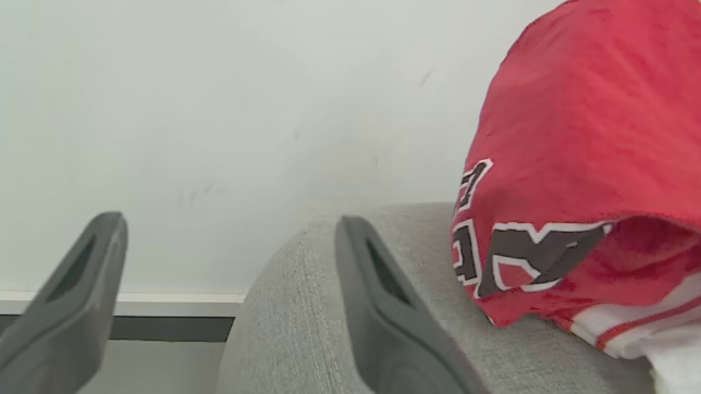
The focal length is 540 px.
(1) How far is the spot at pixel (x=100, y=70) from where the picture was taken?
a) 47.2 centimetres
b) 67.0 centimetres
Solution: a
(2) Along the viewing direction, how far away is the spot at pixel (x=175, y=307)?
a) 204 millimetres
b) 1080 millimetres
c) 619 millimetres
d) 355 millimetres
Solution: c
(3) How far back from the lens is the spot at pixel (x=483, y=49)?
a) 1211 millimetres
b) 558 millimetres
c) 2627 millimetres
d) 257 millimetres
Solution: b
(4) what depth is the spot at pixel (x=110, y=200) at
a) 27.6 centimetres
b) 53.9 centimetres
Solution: b
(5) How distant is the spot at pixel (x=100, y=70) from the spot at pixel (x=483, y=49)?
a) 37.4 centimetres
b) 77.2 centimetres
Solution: a
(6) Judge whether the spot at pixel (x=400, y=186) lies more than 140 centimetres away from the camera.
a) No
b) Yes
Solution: a
